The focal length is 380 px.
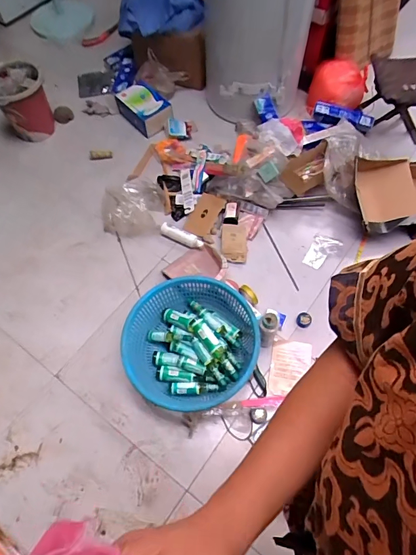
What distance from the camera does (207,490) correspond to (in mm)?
1145

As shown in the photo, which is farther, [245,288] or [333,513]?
[245,288]

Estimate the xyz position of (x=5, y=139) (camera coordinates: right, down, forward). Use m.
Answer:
(-0.893, -0.609, 1.696)

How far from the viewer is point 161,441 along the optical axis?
47.59 inches

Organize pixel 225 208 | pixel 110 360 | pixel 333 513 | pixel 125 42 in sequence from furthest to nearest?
pixel 125 42 > pixel 225 208 > pixel 110 360 > pixel 333 513

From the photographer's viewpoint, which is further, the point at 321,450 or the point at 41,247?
the point at 41,247

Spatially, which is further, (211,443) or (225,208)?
(225,208)

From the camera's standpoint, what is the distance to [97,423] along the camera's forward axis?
125.1 cm

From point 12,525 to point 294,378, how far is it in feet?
3.151

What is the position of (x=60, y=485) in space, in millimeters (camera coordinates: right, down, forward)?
(-442, 623, 1150)

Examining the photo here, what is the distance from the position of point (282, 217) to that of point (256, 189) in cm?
17.6

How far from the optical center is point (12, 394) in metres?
1.308

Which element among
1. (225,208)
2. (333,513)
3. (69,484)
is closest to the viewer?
(333,513)

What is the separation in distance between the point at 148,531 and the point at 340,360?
215 millimetres

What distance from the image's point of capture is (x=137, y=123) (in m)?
1.648

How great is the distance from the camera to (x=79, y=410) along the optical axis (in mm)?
1278

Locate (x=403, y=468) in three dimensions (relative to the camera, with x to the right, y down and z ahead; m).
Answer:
(0.119, 0.116, 0.233)

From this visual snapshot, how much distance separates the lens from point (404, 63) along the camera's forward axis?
172.3 centimetres

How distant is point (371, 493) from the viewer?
0.246 m

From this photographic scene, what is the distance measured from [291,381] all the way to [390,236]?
27.64 inches

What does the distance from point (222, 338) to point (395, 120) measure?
1.393 meters

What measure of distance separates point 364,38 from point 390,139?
56.1 centimetres

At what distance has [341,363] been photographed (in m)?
0.359
